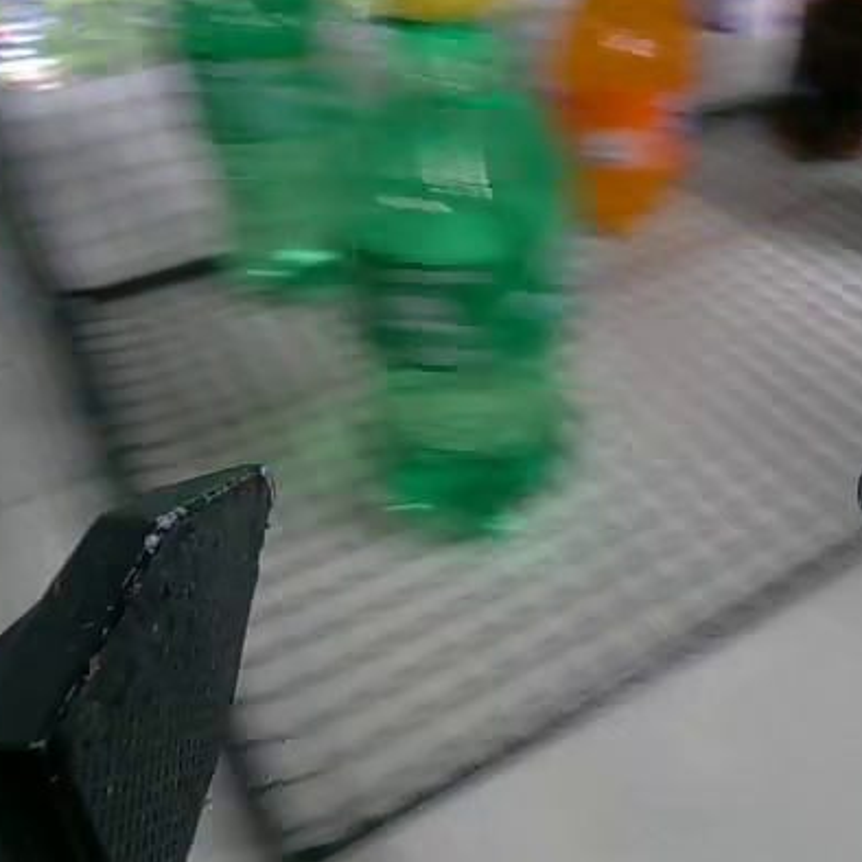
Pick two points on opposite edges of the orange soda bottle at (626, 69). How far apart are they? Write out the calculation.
Real size ≈ 5.7 cm
Opposite edges: (556, 62), (693, 76)
Apparent size = √((693 − 556)² + (76 − 62)²) = 138 px
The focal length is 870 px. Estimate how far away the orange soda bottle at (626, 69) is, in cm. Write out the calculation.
Depth = focal length × real size / apparent size = 870 × 5.7 / 138 = 35.9 cm
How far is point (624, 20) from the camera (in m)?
0.32
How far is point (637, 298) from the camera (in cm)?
34.7
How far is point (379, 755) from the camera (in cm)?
20.4
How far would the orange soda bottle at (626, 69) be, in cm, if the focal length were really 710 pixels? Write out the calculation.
Depth = focal length × real size / apparent size = 710 × 5.7 / 138 = 29.3 cm
